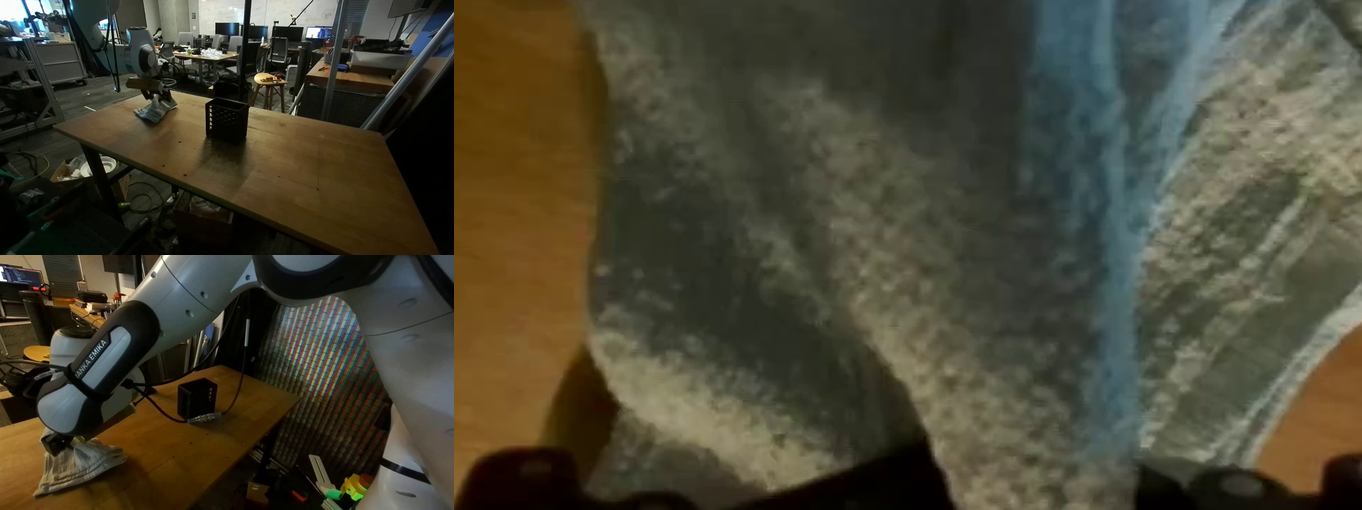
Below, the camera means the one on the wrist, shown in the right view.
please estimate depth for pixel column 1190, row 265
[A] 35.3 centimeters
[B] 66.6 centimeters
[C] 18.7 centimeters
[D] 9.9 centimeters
C
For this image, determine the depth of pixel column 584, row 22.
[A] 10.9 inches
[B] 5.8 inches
B
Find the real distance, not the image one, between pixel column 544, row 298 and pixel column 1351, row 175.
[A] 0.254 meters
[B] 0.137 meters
B
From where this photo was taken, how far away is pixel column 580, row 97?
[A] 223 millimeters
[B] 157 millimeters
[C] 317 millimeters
B
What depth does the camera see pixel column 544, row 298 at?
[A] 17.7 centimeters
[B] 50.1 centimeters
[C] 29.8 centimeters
A
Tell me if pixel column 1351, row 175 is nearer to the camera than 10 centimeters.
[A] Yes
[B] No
B
